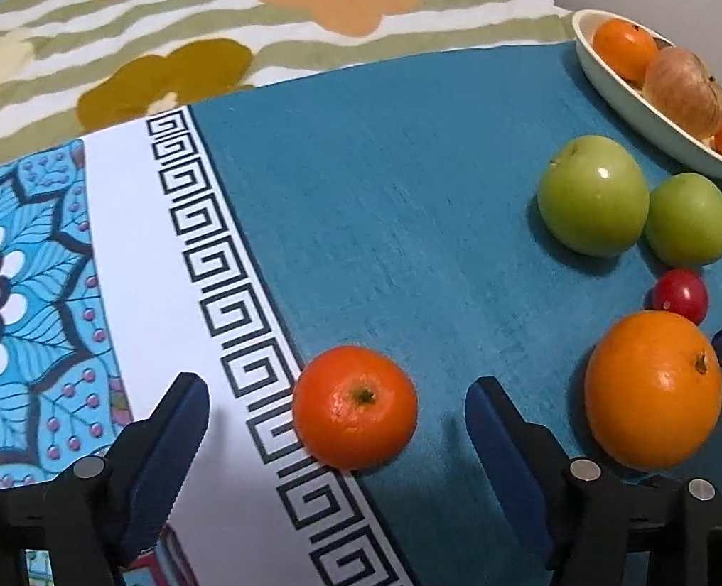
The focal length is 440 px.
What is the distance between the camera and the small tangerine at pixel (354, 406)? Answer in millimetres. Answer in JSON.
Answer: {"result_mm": 121}
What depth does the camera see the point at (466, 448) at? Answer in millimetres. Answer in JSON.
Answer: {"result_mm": 147}
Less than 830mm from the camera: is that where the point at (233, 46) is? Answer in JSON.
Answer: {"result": true}
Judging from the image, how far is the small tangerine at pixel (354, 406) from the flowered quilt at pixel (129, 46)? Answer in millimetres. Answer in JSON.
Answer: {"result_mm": 682}
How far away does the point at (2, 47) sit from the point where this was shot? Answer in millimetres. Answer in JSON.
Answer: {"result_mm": 506}
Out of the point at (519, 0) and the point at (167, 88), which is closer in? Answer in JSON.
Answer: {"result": "point at (167, 88)"}
